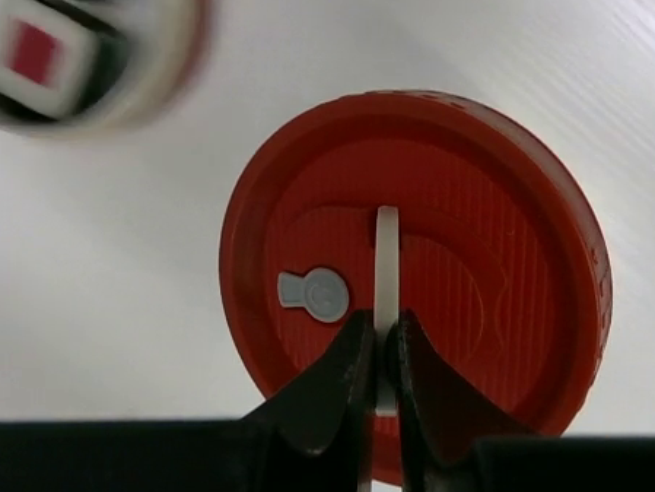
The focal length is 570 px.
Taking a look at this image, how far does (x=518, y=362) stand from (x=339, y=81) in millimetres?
158

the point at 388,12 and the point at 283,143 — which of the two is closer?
the point at 283,143

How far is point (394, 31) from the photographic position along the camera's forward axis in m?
0.246

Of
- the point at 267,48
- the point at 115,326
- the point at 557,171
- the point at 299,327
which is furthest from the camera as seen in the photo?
the point at 115,326

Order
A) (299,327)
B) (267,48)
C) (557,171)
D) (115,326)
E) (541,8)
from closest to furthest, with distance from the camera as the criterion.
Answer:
(557,171), (299,327), (541,8), (267,48), (115,326)

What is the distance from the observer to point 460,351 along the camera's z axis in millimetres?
151

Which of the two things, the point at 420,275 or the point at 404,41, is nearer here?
the point at 420,275

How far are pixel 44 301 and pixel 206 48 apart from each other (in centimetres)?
15.8

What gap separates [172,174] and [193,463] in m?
0.259

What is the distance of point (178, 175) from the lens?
0.918 feet

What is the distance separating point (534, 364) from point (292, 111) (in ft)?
0.543

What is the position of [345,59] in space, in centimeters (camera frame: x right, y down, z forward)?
(0.8, -8.3, 25.3)

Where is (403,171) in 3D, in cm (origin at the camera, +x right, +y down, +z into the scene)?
(2.0, -1.9, 14.7)

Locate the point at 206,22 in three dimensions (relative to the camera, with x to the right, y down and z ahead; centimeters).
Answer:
(-5.3, -9.9, 25.8)

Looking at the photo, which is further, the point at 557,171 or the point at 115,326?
the point at 115,326

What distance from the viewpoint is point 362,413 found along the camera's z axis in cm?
8.1

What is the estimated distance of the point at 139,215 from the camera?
0.289 m

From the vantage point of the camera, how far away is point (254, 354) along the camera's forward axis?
17.7 centimetres

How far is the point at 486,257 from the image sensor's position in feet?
0.468

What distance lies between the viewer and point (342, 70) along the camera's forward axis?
0.834 feet

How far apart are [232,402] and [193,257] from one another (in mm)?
82

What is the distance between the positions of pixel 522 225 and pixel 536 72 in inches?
5.21

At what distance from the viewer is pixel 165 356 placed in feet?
1.013
